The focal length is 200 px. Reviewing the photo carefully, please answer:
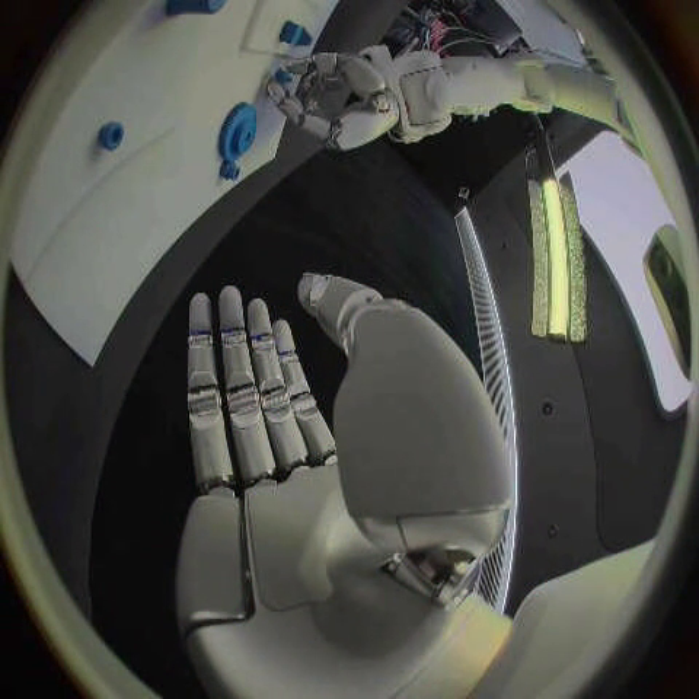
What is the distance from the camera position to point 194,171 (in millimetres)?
136

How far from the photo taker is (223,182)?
19.9 centimetres

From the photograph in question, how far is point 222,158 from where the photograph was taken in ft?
0.537

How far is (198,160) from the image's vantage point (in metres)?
0.133

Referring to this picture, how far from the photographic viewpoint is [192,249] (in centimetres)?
22.6

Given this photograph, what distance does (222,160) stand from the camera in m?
0.169

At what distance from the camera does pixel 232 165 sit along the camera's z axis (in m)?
0.176
